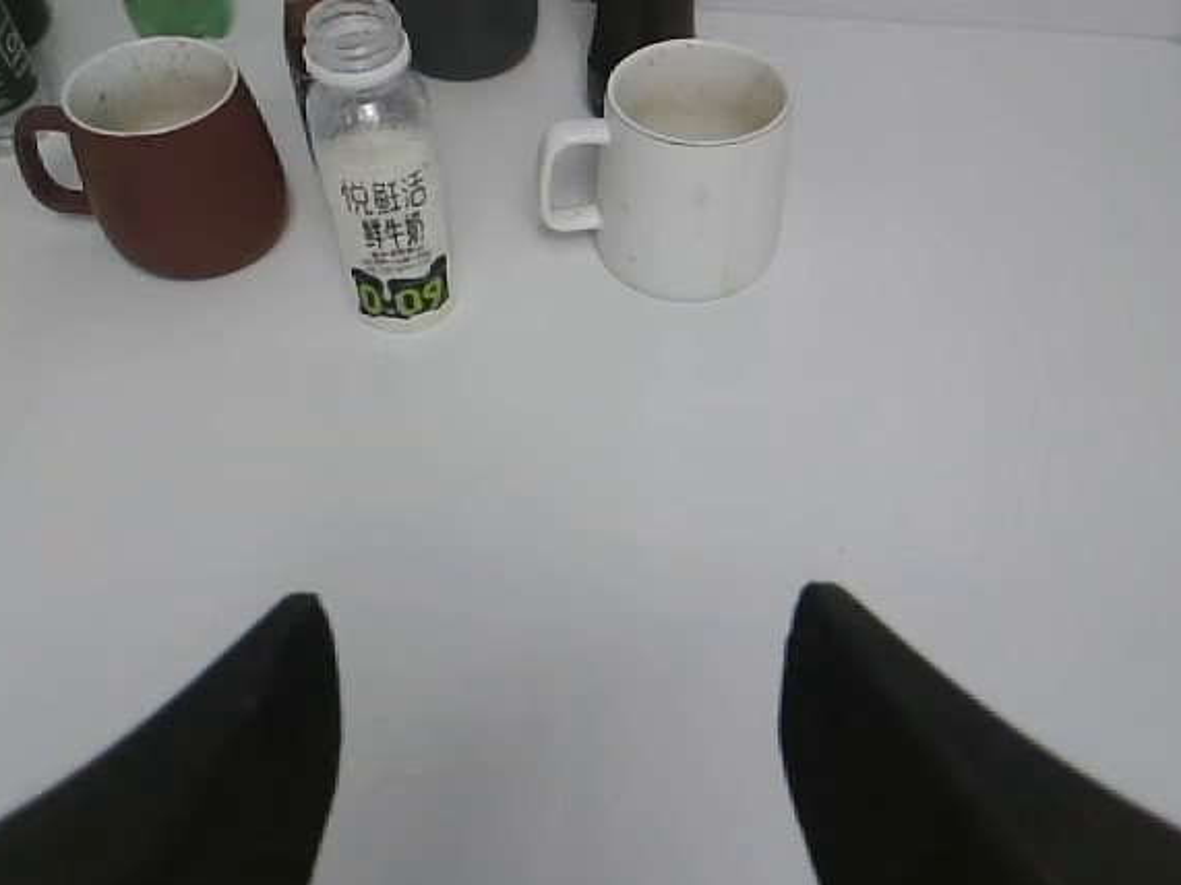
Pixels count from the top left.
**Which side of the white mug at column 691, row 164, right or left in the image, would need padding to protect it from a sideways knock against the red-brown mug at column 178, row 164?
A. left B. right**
A.

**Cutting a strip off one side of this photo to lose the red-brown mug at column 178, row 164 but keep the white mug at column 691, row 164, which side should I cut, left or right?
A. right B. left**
B.

